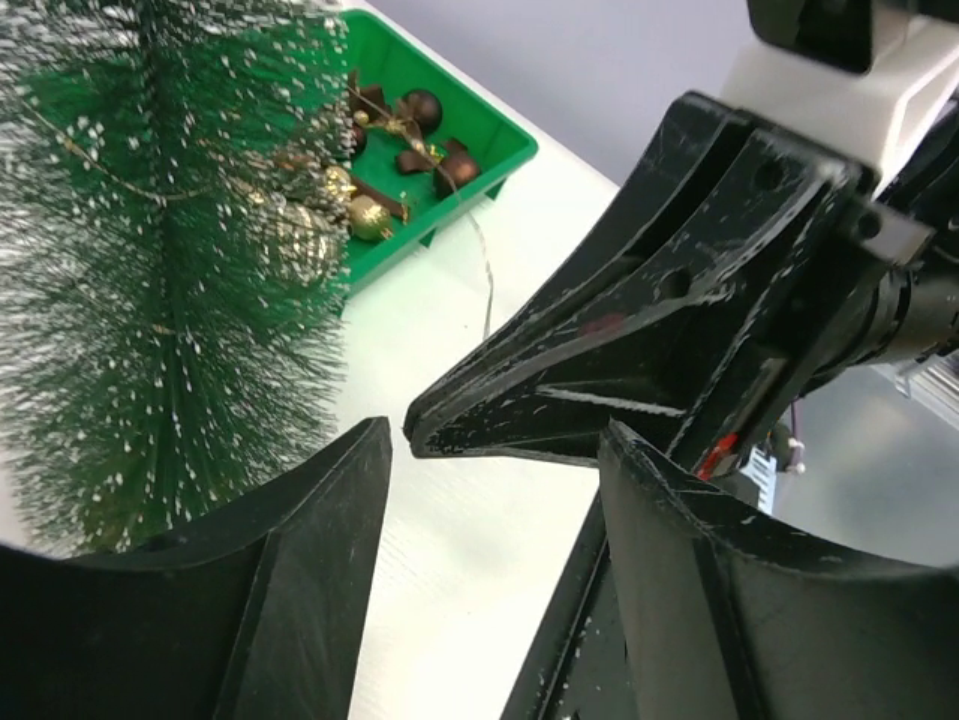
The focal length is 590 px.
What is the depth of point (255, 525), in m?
0.08
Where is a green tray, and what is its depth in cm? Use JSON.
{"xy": [384, 59], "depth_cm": 63.1}
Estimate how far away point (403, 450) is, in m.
0.41
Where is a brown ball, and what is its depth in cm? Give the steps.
Location: (424, 105)
Endpoints: (410, 90), (438, 127)
Apparent size = sqrt((438 - 410)**2 + (127 - 90)**2) = 46 px
Real size ~ 4.5 cm
Depth = focal length * real size / apparent size = 590 * 4.5 / 46 = 57.7 cm
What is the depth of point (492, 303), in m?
0.53
